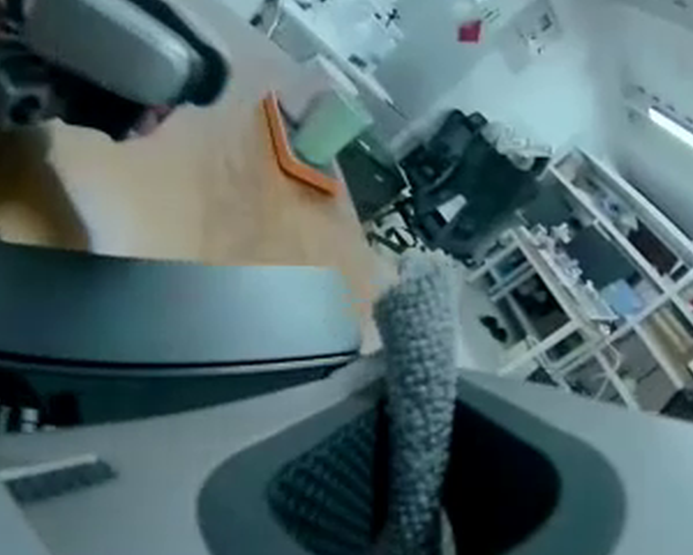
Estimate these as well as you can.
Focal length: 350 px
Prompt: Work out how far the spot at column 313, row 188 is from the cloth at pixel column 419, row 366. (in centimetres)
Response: ~38.4 cm

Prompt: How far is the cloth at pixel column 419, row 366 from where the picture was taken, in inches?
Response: 3.6 in.

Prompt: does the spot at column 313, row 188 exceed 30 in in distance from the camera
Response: No

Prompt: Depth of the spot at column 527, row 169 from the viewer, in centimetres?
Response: 144.6 cm.

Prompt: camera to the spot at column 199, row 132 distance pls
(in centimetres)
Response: Roughly 32.6 cm.

